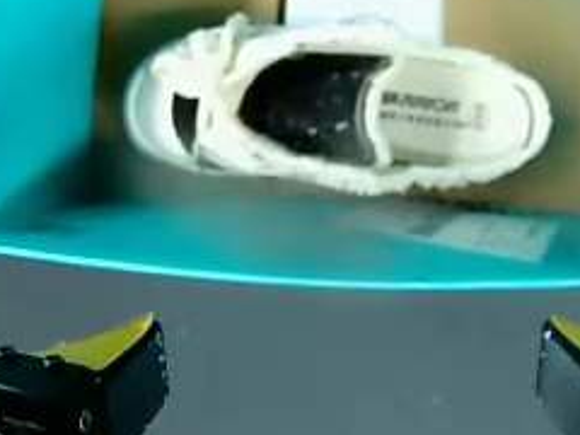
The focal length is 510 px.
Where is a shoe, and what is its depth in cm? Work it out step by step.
Position in the image: (351, 107)
Opposite edges: (327, 187), (350, 22)
Span in pixels = √((350 - 327)² + (187 - 22)²) = 167 px
Physical span ≈ 8.7 cm
Depth = focal length · physical span / span in pixels = 510 · 8.7 / 167 = 26.6 cm
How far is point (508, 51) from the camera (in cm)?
34.5
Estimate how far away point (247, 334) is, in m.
0.350
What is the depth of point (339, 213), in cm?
31.0
